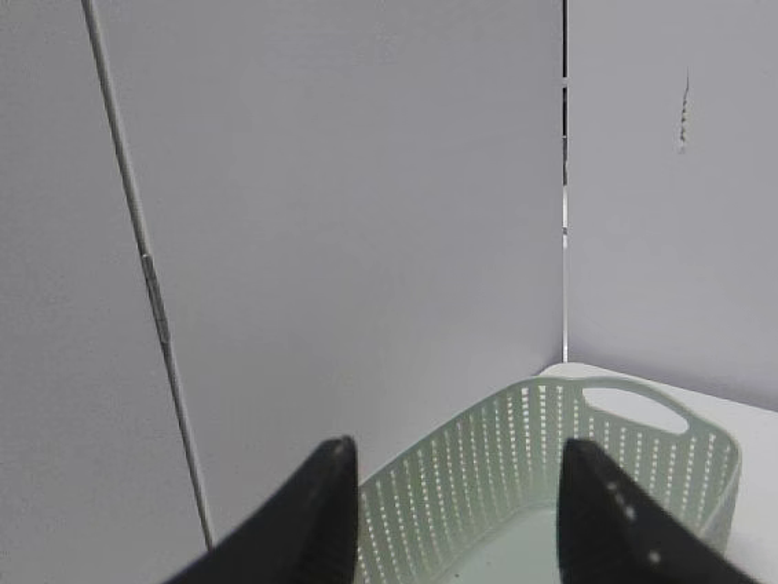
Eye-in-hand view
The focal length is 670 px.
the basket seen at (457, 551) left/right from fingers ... right by 0.007 metres
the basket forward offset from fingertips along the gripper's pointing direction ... 0.283 metres
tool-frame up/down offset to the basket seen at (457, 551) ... down by 0.255 metres
